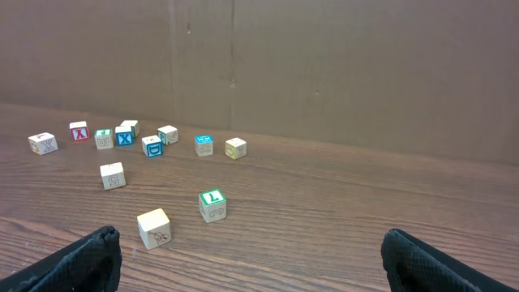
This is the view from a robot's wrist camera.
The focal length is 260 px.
Q1. Straight-line distance, gripper fingertips to the pale wooden cube at (235, 144), in mm? Roughly is fine.
A1. The straight-line distance between the gripper tips and the pale wooden cube at (235, 144) is 418 millimetres.

